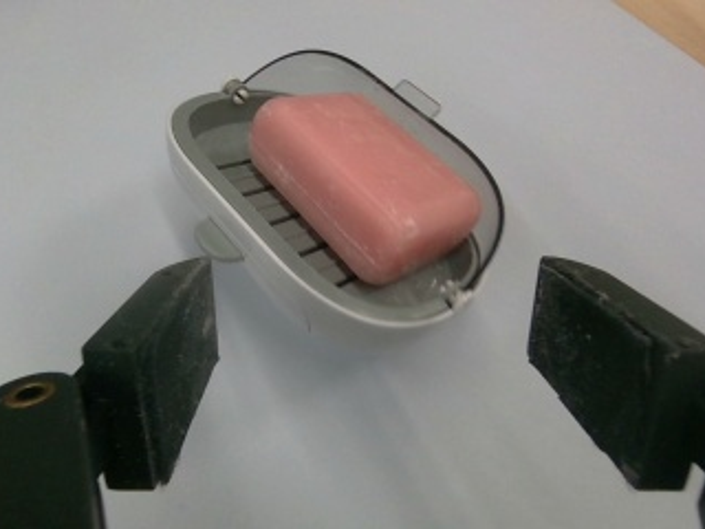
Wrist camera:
Input: How far is the spot at column 604, row 258 located from the spot at column 36, row 133, in centimeters?
Output: 29.1
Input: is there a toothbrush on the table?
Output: no, there isn't
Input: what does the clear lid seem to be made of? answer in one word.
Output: plastic
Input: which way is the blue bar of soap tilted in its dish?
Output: the bar of soap is pink, not blue.
Input: Would you say the spot at column 36, row 133 sits under 57 cm away from the camera?
Output: yep
Input: checking depth order, the spot at column 521, row 217 or the spot at column 168, row 42 nearer the camera?
Output: spot at column 521, row 217
